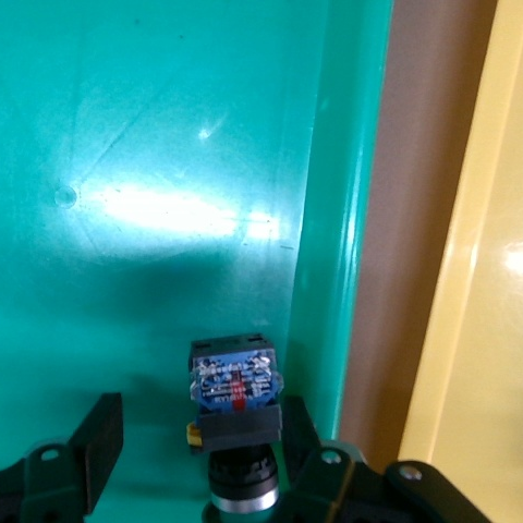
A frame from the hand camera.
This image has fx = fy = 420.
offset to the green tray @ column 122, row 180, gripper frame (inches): left 1.5, up 3.7, forward 1.3
